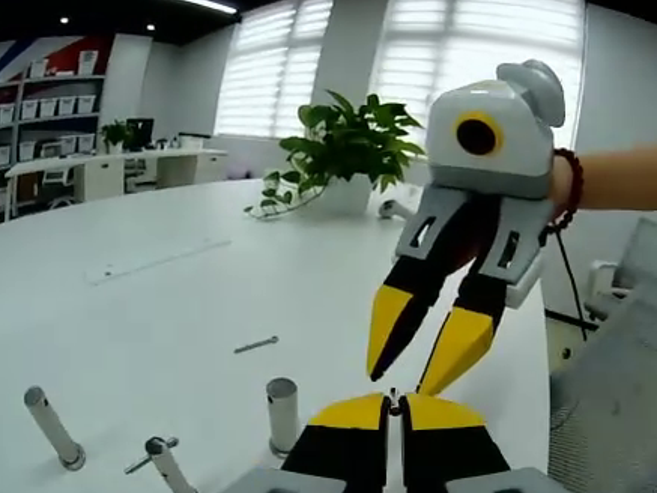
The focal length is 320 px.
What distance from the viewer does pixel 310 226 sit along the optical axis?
0.766 metres

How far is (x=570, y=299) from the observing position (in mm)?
1855

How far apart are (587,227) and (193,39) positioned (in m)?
6.148

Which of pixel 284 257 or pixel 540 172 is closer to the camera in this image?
pixel 540 172

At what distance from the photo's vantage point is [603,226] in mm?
1634

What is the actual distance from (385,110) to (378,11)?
7.958 ft

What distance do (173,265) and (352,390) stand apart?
359 mm

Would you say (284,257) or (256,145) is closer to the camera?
(284,257)

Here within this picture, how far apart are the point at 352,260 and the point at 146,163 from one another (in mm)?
4273

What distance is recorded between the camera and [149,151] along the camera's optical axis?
297.8 centimetres

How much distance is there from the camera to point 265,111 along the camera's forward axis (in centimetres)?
350.7

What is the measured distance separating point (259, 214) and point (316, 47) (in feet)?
9.676

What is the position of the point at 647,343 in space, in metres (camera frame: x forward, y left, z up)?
(0.171, -0.290, -0.092)

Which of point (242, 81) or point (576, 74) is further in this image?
point (242, 81)

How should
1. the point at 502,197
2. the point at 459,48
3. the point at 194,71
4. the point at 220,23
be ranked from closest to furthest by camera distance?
the point at 502,197 < the point at 459,48 < the point at 220,23 < the point at 194,71

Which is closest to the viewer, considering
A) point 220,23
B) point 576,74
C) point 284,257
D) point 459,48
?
point 284,257

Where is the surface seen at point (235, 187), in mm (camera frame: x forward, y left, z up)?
(1183, 366, 227)

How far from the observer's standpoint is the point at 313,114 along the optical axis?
2.842ft

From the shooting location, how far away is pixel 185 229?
0.648 m

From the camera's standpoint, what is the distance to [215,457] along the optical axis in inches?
7.17

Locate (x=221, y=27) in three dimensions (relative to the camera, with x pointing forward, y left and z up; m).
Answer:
(3.891, 1.835, 3.340)

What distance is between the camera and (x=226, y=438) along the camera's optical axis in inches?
7.93

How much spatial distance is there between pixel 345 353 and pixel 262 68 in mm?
4006
